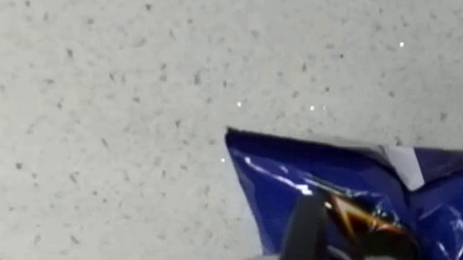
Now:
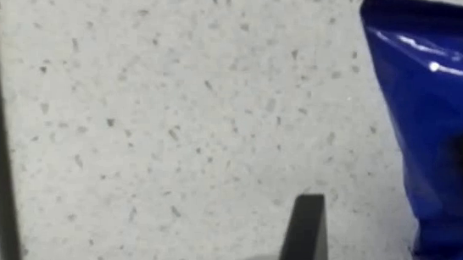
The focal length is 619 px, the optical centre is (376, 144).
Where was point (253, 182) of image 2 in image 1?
[142, 220]
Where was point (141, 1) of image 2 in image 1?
[47, 72]
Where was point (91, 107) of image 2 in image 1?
[1, 153]
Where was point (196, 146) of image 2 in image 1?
[93, 189]
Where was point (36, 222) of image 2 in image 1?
out of view
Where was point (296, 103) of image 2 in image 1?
[178, 161]
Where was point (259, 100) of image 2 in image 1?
[148, 157]
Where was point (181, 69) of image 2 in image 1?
[81, 128]
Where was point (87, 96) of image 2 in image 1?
out of view
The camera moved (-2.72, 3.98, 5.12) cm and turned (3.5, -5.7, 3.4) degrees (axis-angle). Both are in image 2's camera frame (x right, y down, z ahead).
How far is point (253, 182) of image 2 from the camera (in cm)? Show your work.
Same point in image 1: (142, 220)
Lens distortion: small
Without the rotation = (142, 220) rotated by (-3.5, 5.7, -3.4) degrees = (214, 267)
Parallax in y = 267 - 182 = 85 px
Pixels from centre = 267 - 144 = 123 px
Depth = (focal length × move down - pixels from centre × move ahead) / parallax = (619 × 3.98 - 123 × 5.12) / 85 = (2463.62 - 629.76) / 85 = 1833.86 / 85 = 21.6 cm
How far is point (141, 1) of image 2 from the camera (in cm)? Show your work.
Same point in image 1: (47, 72)
Lens distortion: small
Without the rotation = (47, 72) rotated by (-3.5, 5.7, -3.4) degrees = (121, 129)
Parallax in y = 129 - 1 = 128 px
Pixels from centre = 129 - 144 = -15 px
Depth = (focal length × move down - pixels from centre × move ahead) / parallax = (619 × 3.98 - (-15) × 5.12) / 128 = (2463.62 - (-76.8)) / 128 = 2540.42 / 128 = 19.8 cm
